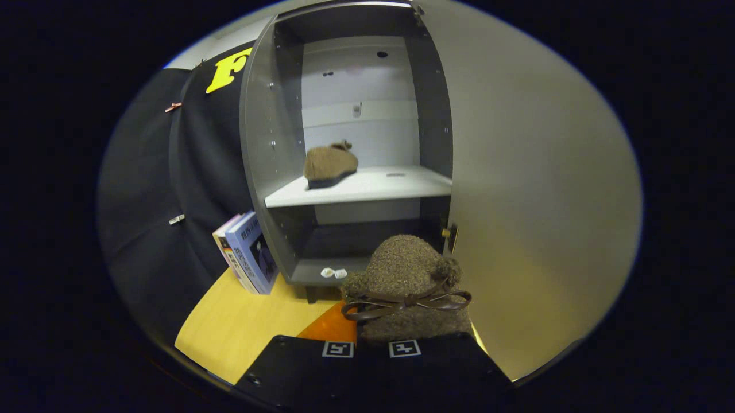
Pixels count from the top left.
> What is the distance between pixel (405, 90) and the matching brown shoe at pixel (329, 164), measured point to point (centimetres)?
Approx. 37.5 cm
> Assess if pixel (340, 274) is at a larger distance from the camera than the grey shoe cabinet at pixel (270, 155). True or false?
True
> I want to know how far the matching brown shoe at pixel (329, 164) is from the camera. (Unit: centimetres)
Approx. 32.1 cm
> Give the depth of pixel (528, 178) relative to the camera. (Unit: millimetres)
Approx. 136 mm
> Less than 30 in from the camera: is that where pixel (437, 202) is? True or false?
True
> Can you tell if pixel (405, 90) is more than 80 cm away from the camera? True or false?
False
